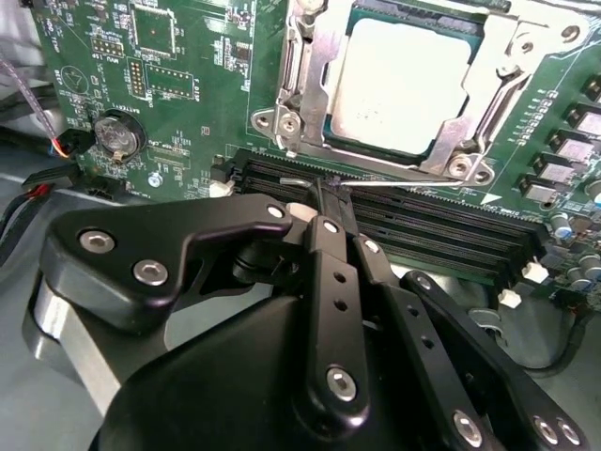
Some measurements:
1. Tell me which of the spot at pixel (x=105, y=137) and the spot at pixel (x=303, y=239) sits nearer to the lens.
the spot at pixel (x=303, y=239)
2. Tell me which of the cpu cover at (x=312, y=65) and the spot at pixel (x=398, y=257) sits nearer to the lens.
the cpu cover at (x=312, y=65)
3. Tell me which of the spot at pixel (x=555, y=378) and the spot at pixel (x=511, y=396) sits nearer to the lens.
the spot at pixel (x=511, y=396)
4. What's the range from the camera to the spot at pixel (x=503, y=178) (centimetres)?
15.2 cm
